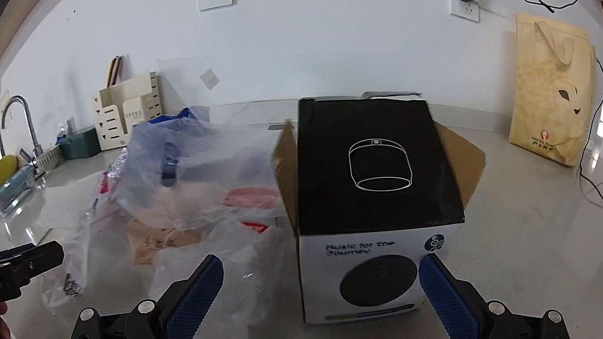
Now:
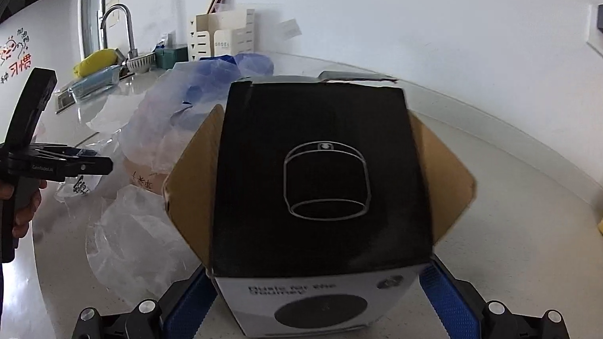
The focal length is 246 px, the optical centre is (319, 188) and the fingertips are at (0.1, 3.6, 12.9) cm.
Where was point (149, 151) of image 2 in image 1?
[159, 212]
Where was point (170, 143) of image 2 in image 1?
[181, 197]
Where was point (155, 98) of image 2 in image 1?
[135, 162]
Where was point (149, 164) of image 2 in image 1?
[166, 223]
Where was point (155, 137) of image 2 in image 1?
[156, 197]
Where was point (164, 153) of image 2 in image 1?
[177, 208]
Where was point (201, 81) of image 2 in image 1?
[173, 136]
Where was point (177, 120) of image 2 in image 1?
[177, 175]
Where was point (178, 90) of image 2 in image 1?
[153, 148]
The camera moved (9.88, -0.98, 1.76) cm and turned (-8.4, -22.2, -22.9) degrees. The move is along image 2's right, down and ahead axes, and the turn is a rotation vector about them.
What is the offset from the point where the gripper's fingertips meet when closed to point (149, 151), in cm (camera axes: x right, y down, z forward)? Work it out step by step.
Same point in image 1: (159, 212)
Lens distortion: too large to triangulate
Depth by eye ≈ 18.3 cm
Right of the camera ≈ -15.4 cm
Down from the camera ≈ -3.4 cm
From the fingertips = (right, down, depth) − fingertips = (-15.4, -3.4, 18.3) − (0.1, 3.6, 12.9) = (-15.5, -7.0, 5.4) cm
Between the fingers? no
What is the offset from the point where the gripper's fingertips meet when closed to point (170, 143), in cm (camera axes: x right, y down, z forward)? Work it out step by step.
Same point in image 1: (181, 197)
Lens distortion: noticeable, but triangulation still works here
Without the rotation = (181, 197) rotated by (8.4, 22.2, 22.9) degrees = (298, 131)
Parallax in x = 298 − 170 = 128 px
Pixels from centre = 298 − 319 = -21 px
Depth = (focal length × move right − pixels from centre × move ahead) ÷ parallax = (246 × 9.88 − (-21) × 1.76) ÷ 128 = (2430.48 − (-36.96)) ÷ 128 = 2467.44 ÷ 128 = 19.3 cm
Right of the camera ≈ -13.7 cm
Down from the camera ≈ -4.2 cm
From the fingertips = (right, down, depth) − fingertips = (-13.7, -4.2, 19.3) − (0.1, 3.6, 12.9) = (-13.8, -7.8, 6.4) cm
Between the fingers? no
